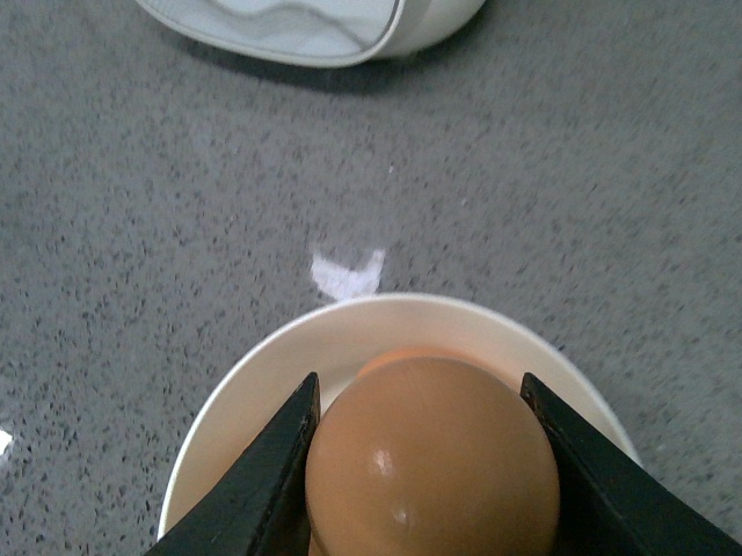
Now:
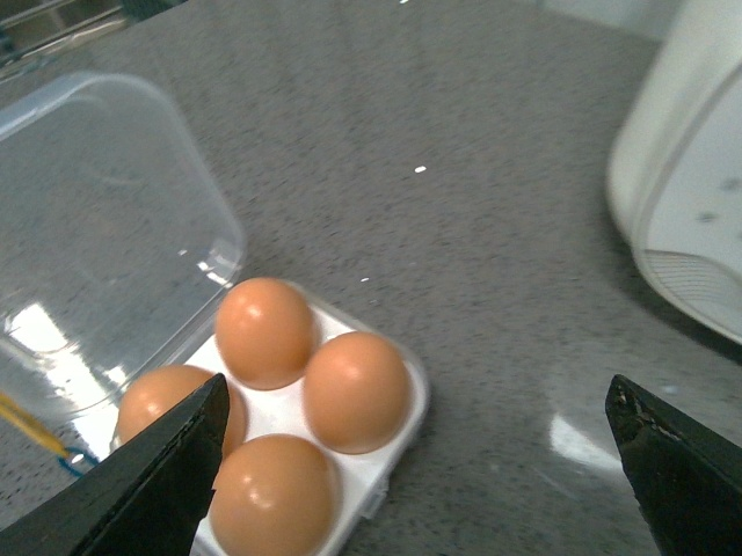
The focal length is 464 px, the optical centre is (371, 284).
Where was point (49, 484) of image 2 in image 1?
out of view
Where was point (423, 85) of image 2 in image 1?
out of view
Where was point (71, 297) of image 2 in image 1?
out of view
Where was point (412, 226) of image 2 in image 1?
out of view
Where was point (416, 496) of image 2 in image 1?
out of view
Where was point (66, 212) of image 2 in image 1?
out of view
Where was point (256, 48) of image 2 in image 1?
out of view
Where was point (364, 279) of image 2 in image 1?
out of view
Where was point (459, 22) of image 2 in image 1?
out of view
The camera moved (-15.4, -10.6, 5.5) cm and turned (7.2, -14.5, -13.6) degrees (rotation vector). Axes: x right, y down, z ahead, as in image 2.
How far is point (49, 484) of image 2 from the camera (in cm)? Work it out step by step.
Same point in image 1: out of view, so can't triangulate
Depth by eye ≈ 19.9 cm
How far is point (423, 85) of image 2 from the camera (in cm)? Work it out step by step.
Same point in image 1: out of view, so can't triangulate
Depth by eye ≈ 36.4 cm
